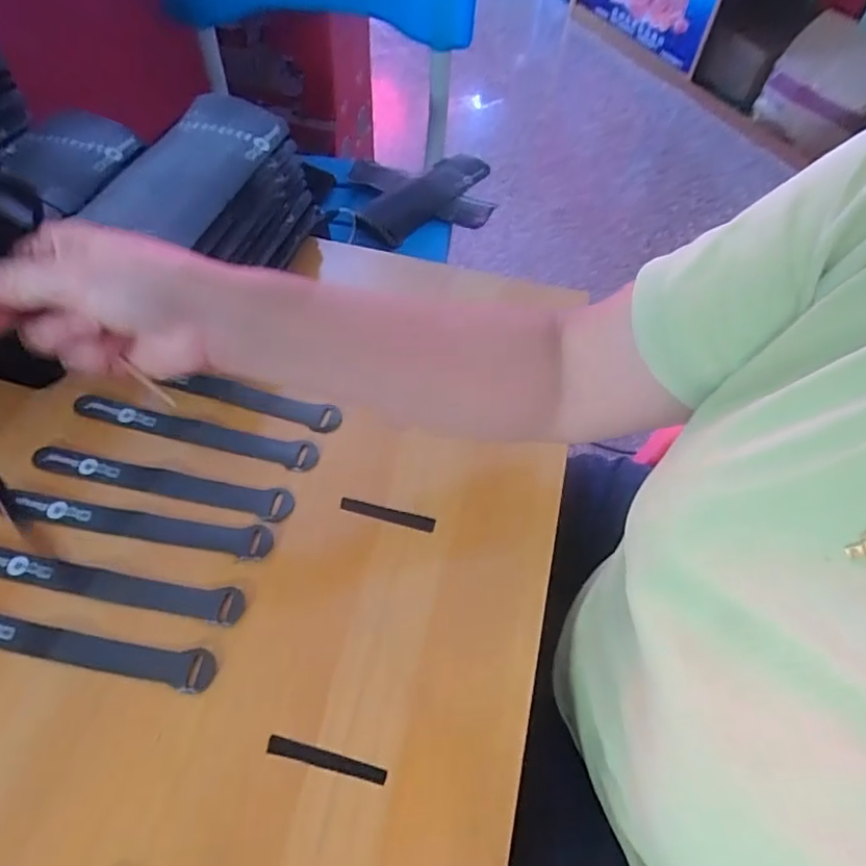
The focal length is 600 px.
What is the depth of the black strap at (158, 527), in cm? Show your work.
Edge pixels: (15, 507), (273, 544)
Actual size ≈ 18.4 cm
Size in pixels = √((273 − 15)² + (544 − 507)²) = 261 px
Distance from the camera = focal length × actual size ÷ size in pixels = 600 × 18.4 ÷ 261 = 42.3 cm
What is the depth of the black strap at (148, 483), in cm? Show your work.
Edge pixels: (32, 460), (293, 508)
Actual size ≈ 19.6 cm
Size in pixels = √((293 − 32)² + (508 − 460)²) = 265 px
Distance from the camera = focal length × actual size ÷ size in pixels = 600 × 19.6 ÷ 265 = 44.4 cm
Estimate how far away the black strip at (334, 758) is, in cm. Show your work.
Edge pixels: (267, 743), (387, 777)
Actual size ≈ 7.2 cm
Size in pixels = √((387 − 267)² + (777 − 743)²) = 125 px
Distance from the camera = focal length × actual size ÷ size in pixels = 600 × 7.2 ÷ 125 = 34.6 cm
